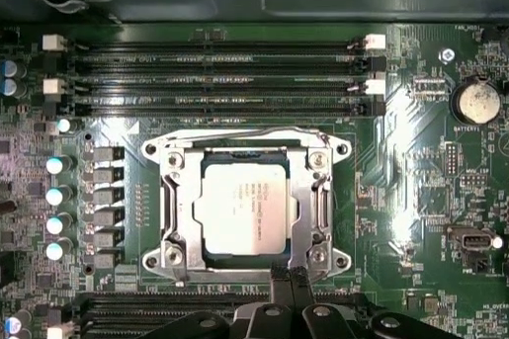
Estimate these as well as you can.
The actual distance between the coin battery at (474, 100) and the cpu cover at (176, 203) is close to 15cm.
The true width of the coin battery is 2cm.
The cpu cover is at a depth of 19cm.
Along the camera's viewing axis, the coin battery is 19cm out.
